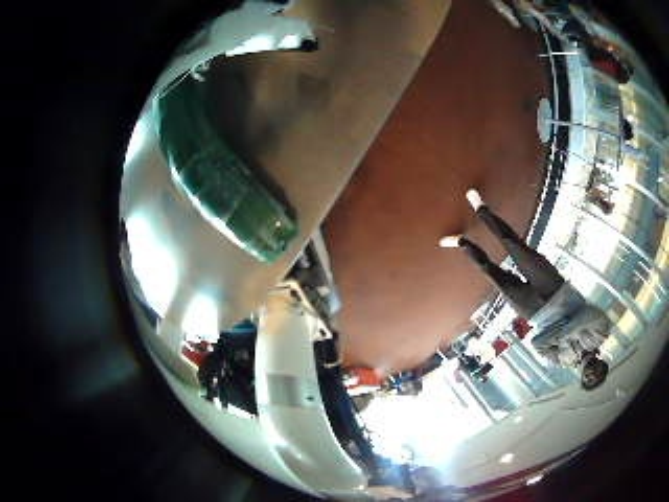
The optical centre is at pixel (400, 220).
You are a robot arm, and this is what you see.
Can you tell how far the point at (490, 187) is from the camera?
Approx. 1.36 meters

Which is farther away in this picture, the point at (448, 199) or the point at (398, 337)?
The point at (398, 337)

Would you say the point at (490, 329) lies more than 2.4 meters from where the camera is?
Yes

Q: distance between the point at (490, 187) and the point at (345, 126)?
Approx. 1.58 meters

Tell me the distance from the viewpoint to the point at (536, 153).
Approx. 1.52 meters

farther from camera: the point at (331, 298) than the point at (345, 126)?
Yes

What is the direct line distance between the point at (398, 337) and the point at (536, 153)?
Approx. 3.14 meters

